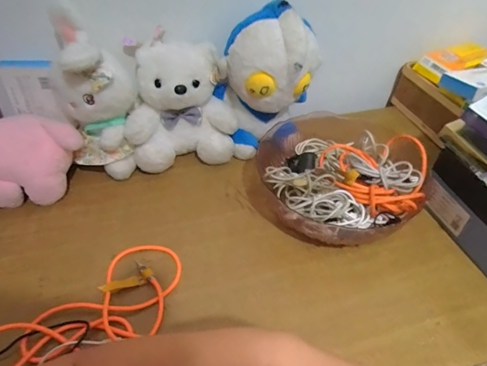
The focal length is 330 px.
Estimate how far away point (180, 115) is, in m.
0.51
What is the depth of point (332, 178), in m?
0.49
